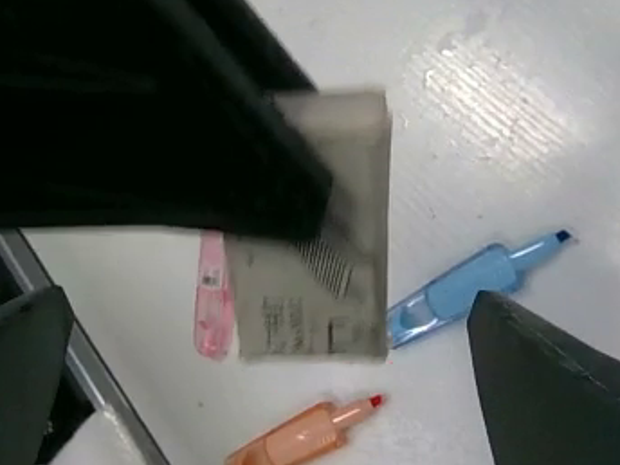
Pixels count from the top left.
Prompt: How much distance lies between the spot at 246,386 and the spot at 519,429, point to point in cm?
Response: 33.7 cm

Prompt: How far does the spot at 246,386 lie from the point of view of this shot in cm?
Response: 44.1 cm

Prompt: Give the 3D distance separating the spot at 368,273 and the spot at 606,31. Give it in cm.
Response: 28.5 cm

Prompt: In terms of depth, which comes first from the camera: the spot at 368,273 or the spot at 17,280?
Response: the spot at 368,273

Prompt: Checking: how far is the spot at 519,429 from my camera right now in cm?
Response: 11.9 cm

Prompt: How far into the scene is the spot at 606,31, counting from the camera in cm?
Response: 35.4 cm

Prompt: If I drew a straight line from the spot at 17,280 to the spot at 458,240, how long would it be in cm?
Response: 34.5 cm

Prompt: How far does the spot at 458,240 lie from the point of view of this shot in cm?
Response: 38.2 cm

